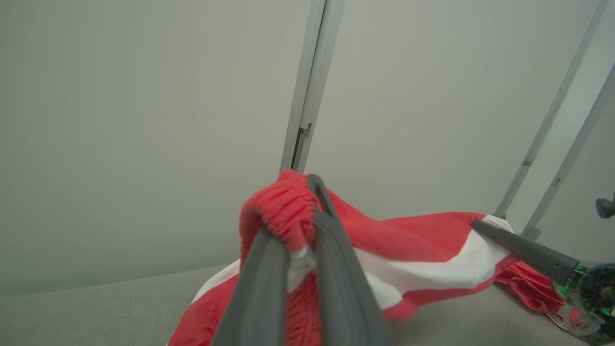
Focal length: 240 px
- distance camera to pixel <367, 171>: 68.2 centimetres
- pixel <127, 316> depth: 22.9 centimetres
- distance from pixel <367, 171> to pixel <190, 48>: 51.6 centimetres
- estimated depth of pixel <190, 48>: 41.0 centimetres
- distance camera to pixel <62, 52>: 34.4 centimetres
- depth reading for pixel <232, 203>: 55.2 centimetres
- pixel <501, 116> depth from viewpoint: 83.4 centimetres
